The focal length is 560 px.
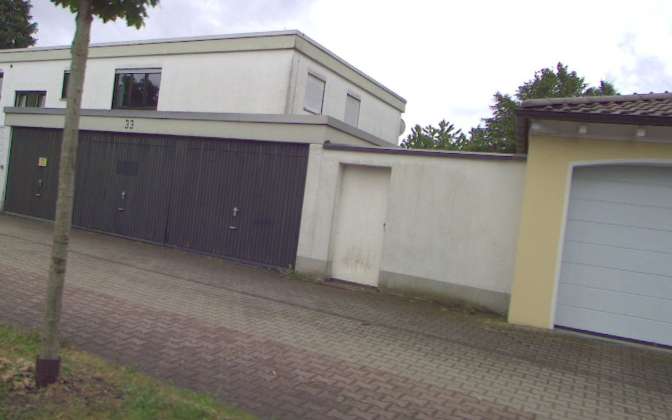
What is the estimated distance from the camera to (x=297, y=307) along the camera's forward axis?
734cm

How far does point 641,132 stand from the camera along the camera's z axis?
748 centimetres

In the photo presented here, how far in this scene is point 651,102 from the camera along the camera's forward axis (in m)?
8.92

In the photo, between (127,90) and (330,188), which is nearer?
(330,188)

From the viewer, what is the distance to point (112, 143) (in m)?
12.6

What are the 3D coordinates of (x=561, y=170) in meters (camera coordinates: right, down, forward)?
(2.95, -0.51, 7.94)

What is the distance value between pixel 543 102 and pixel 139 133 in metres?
8.30

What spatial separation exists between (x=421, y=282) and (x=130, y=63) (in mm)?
16192

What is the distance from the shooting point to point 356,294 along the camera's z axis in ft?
29.6

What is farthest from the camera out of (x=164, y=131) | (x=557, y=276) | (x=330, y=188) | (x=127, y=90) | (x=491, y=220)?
(x=127, y=90)

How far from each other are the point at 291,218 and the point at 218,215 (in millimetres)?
1698

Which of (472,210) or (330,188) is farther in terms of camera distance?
(330,188)

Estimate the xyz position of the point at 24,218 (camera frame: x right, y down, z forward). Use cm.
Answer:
(-814, 20, 1387)

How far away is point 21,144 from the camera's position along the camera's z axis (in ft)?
46.2

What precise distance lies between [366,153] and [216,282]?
11.0 ft

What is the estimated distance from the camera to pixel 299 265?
1018 centimetres

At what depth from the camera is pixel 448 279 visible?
9.12 m

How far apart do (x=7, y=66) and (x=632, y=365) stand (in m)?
26.8

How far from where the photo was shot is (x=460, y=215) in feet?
29.8

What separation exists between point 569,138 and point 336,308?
3775 mm

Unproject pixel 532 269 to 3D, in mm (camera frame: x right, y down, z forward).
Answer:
(2578, 761, 7977)

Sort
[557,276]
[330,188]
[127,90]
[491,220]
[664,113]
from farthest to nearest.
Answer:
[127,90] → [330,188] → [491,220] → [557,276] → [664,113]

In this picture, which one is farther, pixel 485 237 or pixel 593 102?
pixel 485 237
